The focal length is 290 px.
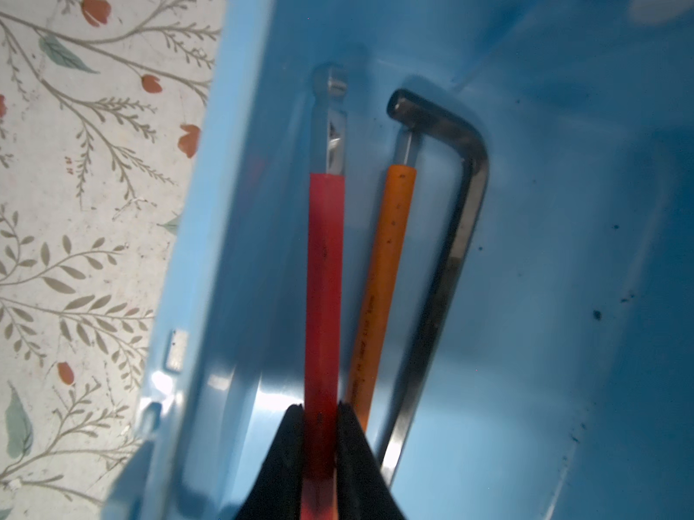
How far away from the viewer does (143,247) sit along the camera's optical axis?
4.31 inches

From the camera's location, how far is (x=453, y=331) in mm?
123

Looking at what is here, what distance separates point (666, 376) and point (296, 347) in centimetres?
13.3

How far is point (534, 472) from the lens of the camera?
134mm

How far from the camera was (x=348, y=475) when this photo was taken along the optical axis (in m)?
0.069

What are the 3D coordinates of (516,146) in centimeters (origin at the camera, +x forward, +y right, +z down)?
(11.6, 6.4, -4.0)

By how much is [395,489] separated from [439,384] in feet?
0.156

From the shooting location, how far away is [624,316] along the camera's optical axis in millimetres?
127

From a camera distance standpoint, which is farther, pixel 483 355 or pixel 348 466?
pixel 483 355

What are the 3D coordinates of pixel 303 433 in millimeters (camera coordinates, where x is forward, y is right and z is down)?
(80, -12, 45)

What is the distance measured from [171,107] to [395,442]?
153 mm

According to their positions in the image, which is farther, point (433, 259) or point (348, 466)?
point (433, 259)

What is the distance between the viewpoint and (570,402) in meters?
0.131

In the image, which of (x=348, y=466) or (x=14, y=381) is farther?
(x=14, y=381)

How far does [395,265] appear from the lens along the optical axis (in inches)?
4.41

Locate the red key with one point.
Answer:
(325, 289)

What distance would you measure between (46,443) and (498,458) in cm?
19.4

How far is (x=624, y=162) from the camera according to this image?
0.120 meters
